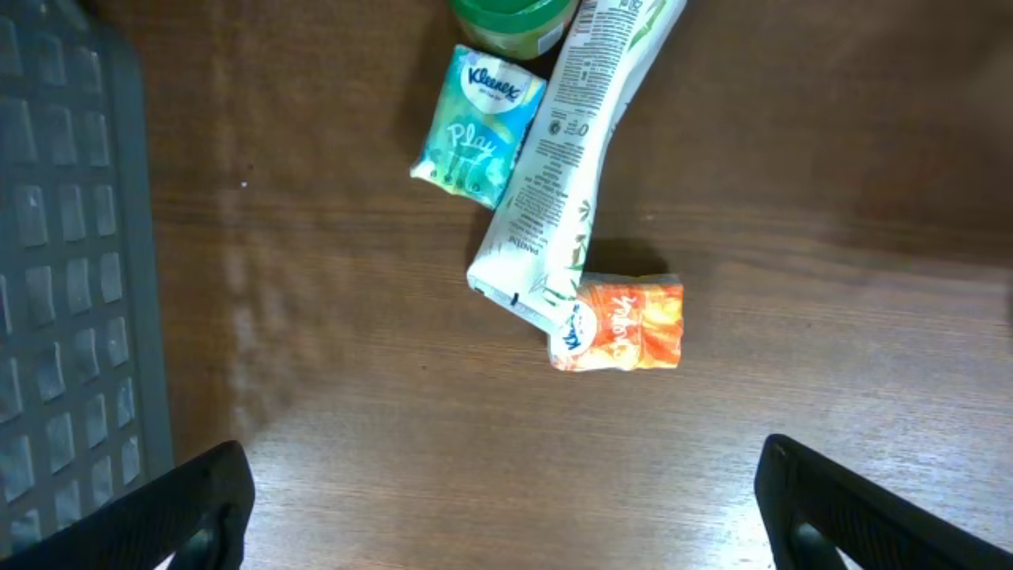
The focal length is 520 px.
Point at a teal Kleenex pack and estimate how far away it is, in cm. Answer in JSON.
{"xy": [480, 129], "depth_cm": 26.8}
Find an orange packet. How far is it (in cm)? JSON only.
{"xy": [622, 323], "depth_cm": 29.0}
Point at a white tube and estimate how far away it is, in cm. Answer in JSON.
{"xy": [572, 159], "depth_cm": 25.5}
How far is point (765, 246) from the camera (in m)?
0.302
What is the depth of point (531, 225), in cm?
27.3
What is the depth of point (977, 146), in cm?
28.3
